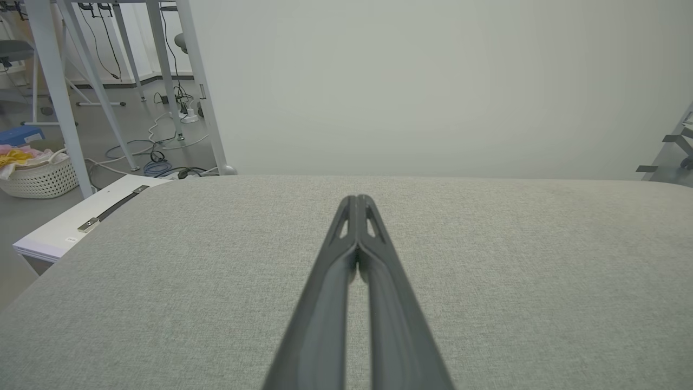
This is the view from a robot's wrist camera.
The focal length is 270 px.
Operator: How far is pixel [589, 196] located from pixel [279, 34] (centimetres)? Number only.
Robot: 64.0
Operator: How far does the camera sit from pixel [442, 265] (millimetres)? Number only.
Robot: 280
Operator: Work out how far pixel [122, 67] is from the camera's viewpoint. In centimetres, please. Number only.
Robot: 213.8
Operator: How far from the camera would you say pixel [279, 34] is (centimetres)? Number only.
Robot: 54.2
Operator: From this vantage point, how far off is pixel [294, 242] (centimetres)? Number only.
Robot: 30.7
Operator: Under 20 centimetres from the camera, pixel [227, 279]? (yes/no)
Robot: No
